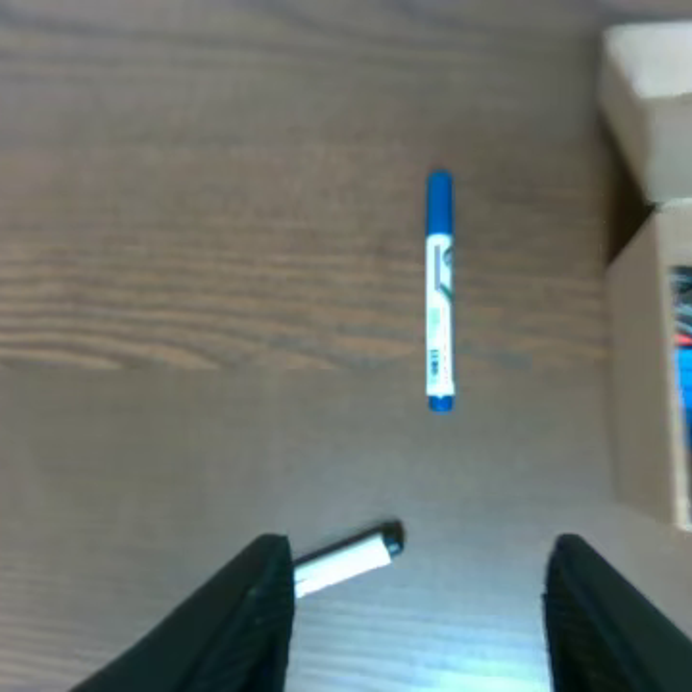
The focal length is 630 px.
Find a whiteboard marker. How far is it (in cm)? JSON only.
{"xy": [441, 377], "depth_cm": 34.7}
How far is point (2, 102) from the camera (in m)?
0.410
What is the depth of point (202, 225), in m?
0.387
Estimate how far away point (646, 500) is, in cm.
29.1
